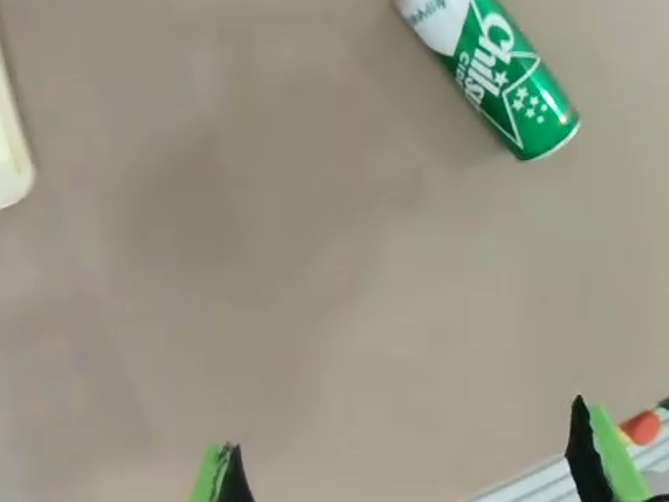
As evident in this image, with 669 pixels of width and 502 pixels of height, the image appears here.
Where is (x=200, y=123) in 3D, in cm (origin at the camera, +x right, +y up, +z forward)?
(-8.4, 7.9, 35.9)

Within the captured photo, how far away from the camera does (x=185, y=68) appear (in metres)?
0.35

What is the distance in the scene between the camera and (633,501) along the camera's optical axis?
0.308 feet

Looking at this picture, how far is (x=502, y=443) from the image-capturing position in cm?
48.0

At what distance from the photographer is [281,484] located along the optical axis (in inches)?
17.11

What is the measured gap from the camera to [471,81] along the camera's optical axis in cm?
35.3

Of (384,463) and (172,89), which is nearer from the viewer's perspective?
(172,89)

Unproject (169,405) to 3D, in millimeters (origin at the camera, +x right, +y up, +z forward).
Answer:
(-115, -107, 396)

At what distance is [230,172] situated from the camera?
1.218 ft

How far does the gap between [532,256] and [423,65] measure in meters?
0.17

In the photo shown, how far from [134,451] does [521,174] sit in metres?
0.35

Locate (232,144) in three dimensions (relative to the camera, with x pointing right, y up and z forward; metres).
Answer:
(-0.065, 0.066, 0.367)

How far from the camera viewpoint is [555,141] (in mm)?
365

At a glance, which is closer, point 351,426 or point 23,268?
point 23,268

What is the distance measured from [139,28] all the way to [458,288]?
11.24 inches

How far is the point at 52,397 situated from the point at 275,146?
228 mm

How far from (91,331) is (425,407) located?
9.98 inches

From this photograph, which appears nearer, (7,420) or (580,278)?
(7,420)

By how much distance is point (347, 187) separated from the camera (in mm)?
394

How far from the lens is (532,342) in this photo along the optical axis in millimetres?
466

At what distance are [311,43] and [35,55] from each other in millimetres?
174
